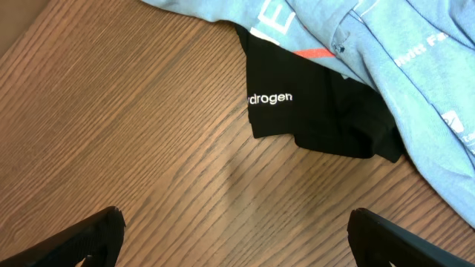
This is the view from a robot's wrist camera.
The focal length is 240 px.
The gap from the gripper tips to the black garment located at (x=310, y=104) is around 15 cm.
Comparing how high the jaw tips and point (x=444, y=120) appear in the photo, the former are lower.
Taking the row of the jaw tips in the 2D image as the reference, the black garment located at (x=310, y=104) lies above it.
